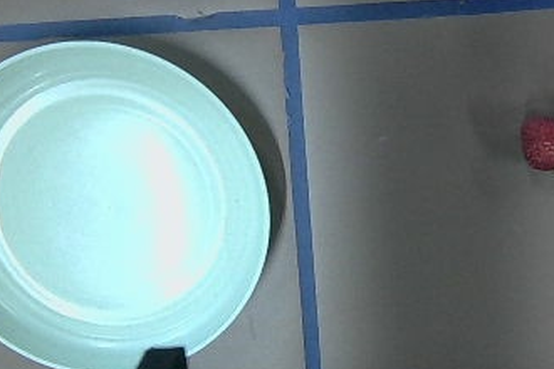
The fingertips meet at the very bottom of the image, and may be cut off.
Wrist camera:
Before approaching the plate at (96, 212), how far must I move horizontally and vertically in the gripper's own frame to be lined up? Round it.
0.18 m left / 0.05 m down
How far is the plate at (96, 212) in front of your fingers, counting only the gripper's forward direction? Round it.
About 0.31 m
